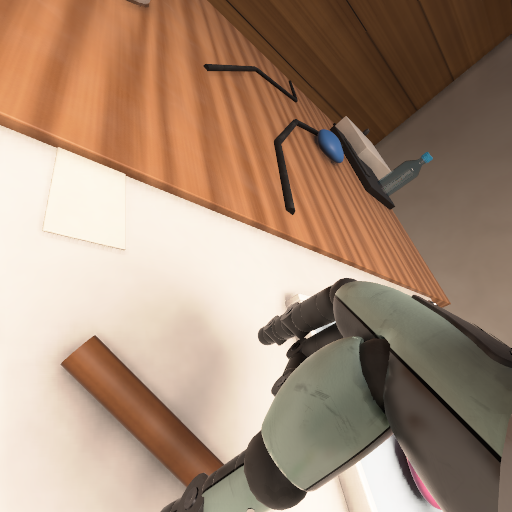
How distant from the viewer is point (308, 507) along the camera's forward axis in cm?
21.1

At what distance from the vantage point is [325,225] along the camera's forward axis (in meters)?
0.522

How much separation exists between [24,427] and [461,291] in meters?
1.925

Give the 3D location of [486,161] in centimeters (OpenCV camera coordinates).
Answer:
(129.2, -53.0, 167.3)

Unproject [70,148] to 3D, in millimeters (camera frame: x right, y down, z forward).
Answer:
(-144, -83, 232)

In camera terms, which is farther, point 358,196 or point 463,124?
point 463,124

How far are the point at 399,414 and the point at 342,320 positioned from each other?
3.9 cm

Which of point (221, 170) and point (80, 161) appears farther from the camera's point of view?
point (221, 170)

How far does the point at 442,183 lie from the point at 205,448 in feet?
6.852

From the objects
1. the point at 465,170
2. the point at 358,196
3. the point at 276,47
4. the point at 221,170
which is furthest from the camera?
the point at 465,170

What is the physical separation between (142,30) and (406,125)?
2111 millimetres

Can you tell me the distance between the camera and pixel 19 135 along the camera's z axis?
0.697 ft

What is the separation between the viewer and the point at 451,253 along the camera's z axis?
1.695 metres

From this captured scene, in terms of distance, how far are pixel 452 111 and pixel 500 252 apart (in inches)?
37.24

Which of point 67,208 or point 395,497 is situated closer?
point 67,208

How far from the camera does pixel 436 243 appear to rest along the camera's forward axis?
1.762 m

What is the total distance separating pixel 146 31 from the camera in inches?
17.37

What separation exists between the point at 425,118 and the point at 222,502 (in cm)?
242.0

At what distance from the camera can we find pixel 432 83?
1.883 metres

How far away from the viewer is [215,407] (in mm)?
203

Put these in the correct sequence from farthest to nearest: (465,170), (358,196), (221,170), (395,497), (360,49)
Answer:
(465,170) → (360,49) → (358,196) → (221,170) → (395,497)

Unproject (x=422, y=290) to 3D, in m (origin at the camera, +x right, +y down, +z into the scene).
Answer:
(0.424, 0.088, 0.760)

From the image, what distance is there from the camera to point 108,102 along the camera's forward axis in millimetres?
287
